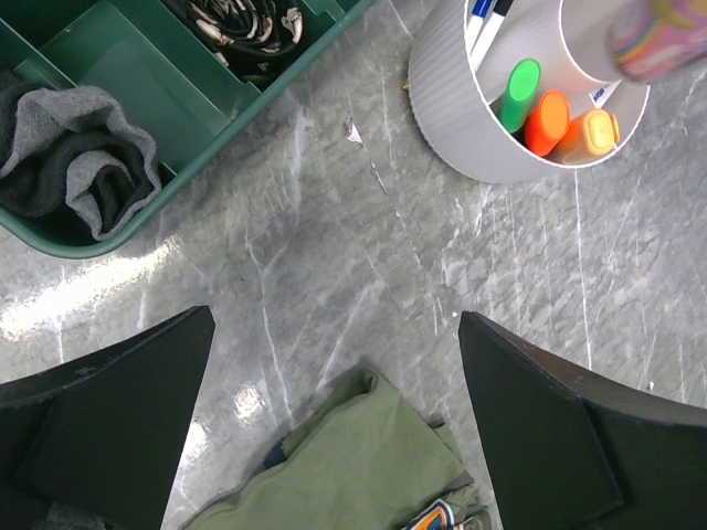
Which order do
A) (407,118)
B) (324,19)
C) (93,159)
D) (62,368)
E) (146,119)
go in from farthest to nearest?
1. (407,118)
2. (146,119)
3. (324,19)
4. (93,159)
5. (62,368)

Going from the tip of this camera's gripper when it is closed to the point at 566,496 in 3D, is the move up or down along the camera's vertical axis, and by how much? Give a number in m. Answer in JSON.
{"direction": "down", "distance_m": 0.023}

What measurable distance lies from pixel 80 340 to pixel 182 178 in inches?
5.34

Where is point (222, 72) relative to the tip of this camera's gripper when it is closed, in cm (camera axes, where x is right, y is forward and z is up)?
(-6.3, 7.8, 12.1)

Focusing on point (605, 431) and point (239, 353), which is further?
point (239, 353)

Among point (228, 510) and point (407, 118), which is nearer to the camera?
point (228, 510)

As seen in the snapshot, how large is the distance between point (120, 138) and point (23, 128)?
36 millimetres

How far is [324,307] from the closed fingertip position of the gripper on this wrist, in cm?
16.3

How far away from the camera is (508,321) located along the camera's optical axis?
367 millimetres

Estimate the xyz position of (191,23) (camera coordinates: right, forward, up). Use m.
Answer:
(-0.081, 0.216, 0.123)

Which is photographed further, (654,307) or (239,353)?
(654,307)

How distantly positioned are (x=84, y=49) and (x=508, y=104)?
0.248m

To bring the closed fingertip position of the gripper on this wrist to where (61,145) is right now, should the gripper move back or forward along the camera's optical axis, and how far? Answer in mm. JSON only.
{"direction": "forward", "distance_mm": 43}

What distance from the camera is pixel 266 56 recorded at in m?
0.231

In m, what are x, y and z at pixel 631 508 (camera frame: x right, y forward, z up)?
(0.040, 0.062, -0.035)

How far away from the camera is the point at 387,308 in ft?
1.078

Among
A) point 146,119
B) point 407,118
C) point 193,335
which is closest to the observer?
point 193,335

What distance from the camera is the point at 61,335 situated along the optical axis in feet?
0.841

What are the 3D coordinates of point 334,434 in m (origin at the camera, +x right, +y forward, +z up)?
(-0.012, 0.286, -0.110)

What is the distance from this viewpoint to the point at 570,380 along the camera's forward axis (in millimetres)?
86

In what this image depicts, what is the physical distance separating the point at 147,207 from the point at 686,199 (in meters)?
0.506

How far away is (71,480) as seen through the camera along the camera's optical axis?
0.076 meters

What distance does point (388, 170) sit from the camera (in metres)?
0.327

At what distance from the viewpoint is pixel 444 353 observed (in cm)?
34.7

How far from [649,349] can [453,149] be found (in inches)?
12.18

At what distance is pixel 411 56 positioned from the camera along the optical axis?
30.4cm

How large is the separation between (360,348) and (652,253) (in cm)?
32.0
